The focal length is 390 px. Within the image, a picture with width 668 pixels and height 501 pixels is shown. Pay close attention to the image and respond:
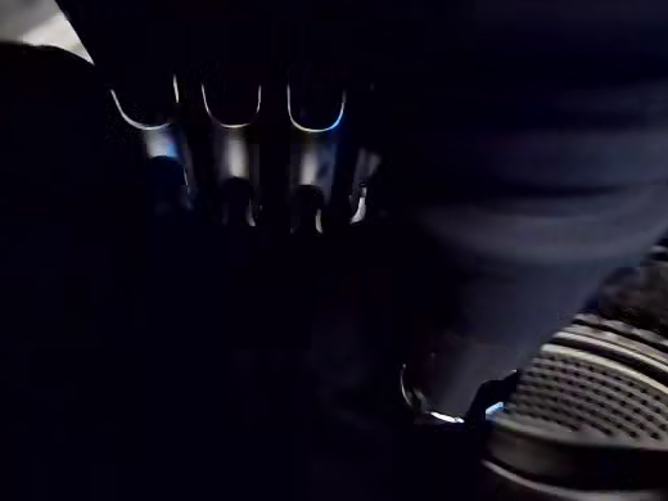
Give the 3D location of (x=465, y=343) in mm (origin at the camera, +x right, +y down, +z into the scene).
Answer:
(27, 19, 79)

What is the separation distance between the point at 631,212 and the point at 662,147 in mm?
11

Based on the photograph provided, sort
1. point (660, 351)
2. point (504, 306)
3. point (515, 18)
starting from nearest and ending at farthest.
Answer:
point (515, 18), point (504, 306), point (660, 351)

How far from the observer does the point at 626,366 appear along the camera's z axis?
0.44 meters

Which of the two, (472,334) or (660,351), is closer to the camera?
(472,334)

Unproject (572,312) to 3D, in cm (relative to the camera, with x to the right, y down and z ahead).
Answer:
(4.7, 1.2, 7.9)

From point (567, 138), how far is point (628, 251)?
1.08 inches

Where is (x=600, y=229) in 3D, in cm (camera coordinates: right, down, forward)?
(4.1, -0.3, 6.2)

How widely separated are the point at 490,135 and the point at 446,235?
0.02 m

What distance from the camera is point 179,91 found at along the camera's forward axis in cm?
6.9

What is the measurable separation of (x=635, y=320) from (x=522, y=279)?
47.3 centimetres

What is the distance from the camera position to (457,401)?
0.09 meters

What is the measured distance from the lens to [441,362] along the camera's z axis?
0.282 feet

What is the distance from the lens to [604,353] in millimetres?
446

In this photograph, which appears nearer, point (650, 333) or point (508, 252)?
point (508, 252)

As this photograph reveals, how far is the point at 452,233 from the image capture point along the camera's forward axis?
6.4cm

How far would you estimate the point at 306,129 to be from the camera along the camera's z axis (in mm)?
75

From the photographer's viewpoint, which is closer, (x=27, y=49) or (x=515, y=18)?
(x=515, y=18)

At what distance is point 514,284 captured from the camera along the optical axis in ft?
0.21

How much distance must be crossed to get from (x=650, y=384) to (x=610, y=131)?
51.2 cm

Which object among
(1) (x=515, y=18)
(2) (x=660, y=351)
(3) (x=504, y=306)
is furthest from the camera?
(2) (x=660, y=351)

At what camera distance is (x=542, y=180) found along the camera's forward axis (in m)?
0.06
